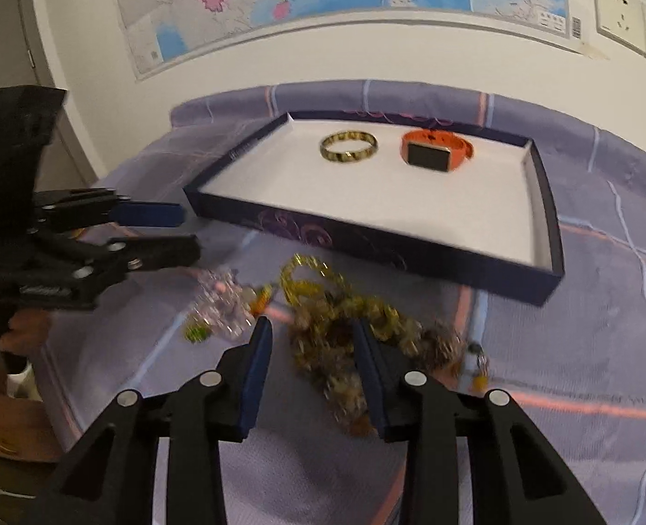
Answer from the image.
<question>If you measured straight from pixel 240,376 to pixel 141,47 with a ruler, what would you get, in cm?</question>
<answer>Estimated: 81.5cm.</answer>
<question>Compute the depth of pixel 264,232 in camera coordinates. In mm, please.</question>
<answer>Somewhere near 219mm.</answer>
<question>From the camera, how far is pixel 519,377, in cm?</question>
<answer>11.4cm.</answer>
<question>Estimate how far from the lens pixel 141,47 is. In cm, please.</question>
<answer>The camera is 45.5cm from pixel 141,47.</answer>
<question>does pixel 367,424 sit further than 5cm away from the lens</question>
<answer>yep</answer>
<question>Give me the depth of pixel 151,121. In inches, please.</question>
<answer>About 26.0in.</answer>
